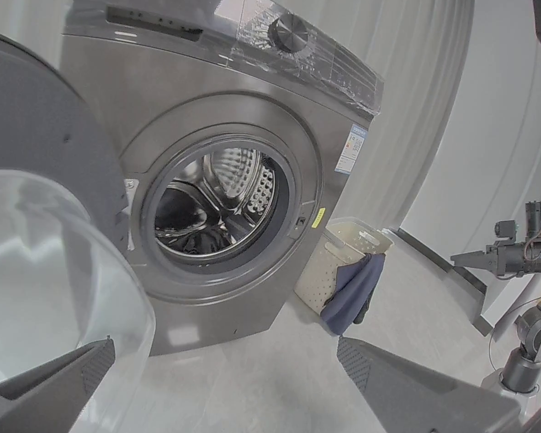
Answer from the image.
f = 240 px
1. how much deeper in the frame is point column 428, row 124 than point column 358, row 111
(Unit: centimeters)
Something like 138.7 cm.
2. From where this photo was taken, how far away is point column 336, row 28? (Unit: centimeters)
That's 93.4 cm.
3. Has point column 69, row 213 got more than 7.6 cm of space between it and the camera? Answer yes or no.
Yes.
